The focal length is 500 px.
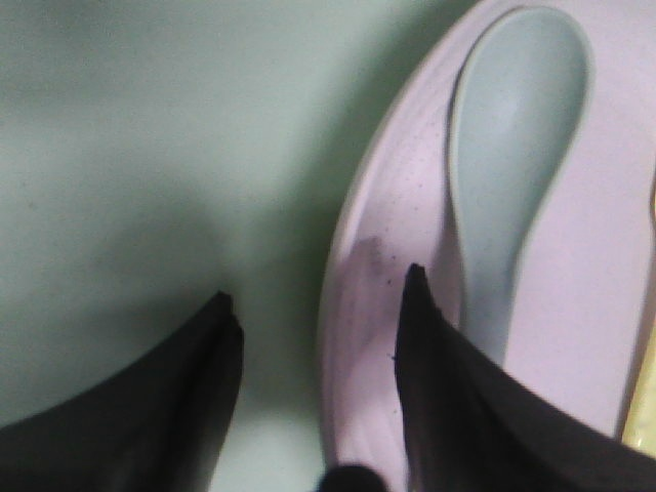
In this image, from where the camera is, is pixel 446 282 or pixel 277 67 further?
pixel 446 282

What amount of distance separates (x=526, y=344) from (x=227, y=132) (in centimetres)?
12.4

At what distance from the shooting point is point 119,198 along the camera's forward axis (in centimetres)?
11.1

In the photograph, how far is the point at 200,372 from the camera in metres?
0.094

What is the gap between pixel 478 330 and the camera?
163 mm

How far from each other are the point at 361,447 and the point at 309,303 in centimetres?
4.3

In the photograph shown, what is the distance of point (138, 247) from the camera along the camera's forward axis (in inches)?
4.49

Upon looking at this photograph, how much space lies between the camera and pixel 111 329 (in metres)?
0.113

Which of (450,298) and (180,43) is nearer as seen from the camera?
(180,43)

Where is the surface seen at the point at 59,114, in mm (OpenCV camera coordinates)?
(-55, -22, 105)

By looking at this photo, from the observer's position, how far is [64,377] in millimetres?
110

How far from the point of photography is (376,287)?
0.463ft

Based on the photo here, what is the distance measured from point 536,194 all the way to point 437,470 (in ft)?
0.347

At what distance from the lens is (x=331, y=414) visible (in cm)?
13.4

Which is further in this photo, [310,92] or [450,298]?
[450,298]

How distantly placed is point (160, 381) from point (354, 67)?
0.301 ft

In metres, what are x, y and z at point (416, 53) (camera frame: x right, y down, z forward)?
(0.025, -0.048, 0.143)

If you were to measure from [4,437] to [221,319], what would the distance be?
0.155 ft

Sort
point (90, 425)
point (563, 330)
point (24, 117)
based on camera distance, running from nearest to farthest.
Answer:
point (90, 425) → point (24, 117) → point (563, 330)

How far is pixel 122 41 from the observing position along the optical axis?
0.356ft

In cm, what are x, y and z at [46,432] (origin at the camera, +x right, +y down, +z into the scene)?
(-3.7, 2.7, 6.6)

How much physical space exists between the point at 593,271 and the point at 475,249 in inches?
2.35

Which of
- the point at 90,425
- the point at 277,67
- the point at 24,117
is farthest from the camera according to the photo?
the point at 277,67
